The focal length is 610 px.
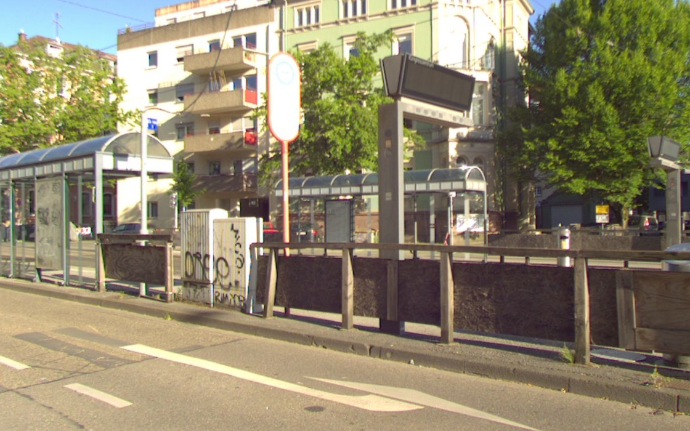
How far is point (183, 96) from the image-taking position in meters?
44.8

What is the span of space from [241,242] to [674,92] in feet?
86.8

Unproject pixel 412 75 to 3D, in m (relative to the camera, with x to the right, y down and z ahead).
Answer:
(0.80, -1.60, 7.21)

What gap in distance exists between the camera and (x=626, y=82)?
27.8 meters

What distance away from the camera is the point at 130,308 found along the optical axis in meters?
9.59

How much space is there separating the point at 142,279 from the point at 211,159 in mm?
33863

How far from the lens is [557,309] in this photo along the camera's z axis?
5714 millimetres

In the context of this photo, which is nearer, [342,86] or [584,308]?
[584,308]

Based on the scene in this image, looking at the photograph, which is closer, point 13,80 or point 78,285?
point 78,285

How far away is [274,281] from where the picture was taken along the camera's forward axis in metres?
8.31

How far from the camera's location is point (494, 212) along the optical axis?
3454 cm

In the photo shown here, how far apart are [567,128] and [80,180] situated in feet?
90.7

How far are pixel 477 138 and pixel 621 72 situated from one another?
8583 mm

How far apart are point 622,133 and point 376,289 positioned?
2555 centimetres

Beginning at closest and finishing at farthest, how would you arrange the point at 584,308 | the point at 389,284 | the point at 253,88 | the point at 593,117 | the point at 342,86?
the point at 584,308, the point at 389,284, the point at 342,86, the point at 593,117, the point at 253,88

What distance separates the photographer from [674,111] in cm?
2990

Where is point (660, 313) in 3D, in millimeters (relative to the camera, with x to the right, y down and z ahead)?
(2633, 794, 5116)

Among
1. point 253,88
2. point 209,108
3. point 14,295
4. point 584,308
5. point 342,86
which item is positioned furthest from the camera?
point 253,88

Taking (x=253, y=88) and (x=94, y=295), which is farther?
(x=253, y=88)

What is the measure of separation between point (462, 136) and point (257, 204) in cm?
1896

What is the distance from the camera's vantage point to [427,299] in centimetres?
669

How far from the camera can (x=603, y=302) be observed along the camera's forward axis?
5.48 meters

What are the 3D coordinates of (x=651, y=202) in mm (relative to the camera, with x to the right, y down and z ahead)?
(33796, -1419, 67537)
